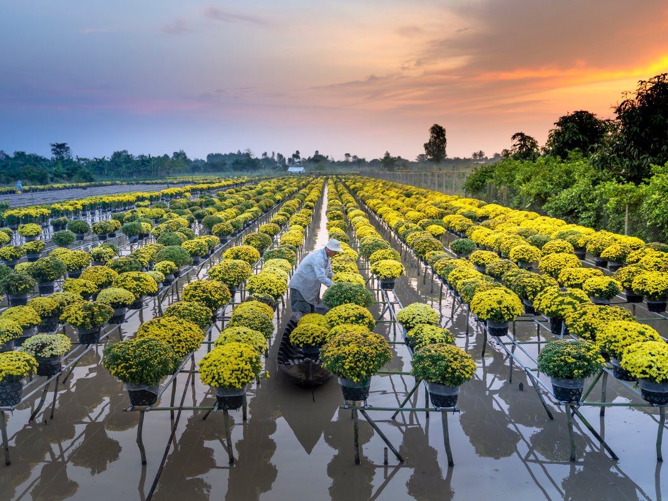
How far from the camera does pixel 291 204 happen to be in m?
31.4

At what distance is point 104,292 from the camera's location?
32.4 ft

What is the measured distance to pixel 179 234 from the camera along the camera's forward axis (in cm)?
1771

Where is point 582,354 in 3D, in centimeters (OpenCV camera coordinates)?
(335, 141, 667)

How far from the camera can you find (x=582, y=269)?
1145 centimetres

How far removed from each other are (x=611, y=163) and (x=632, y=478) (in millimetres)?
19967

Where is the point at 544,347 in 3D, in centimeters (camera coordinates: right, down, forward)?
(305, 140, 715)

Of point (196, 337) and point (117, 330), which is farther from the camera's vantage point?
point (117, 330)

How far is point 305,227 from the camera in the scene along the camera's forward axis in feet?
89.1

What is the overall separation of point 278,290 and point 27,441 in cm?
546

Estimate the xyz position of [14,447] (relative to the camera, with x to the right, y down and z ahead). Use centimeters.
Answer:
(-469, 289, 704)

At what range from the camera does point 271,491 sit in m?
6.20

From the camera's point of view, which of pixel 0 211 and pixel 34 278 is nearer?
pixel 34 278

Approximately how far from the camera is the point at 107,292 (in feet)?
32.5

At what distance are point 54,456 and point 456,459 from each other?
5.67 meters

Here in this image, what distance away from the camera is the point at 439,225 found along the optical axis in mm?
20462

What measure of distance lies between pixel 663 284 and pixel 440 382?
6.46 m

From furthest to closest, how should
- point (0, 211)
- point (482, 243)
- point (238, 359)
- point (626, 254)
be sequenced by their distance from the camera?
point (0, 211), point (482, 243), point (626, 254), point (238, 359)

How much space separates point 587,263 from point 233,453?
1509cm

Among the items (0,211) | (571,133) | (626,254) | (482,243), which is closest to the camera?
(626,254)

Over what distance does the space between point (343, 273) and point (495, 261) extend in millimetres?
4641

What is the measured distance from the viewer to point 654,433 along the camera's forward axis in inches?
297

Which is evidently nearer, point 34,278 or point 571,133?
point 34,278
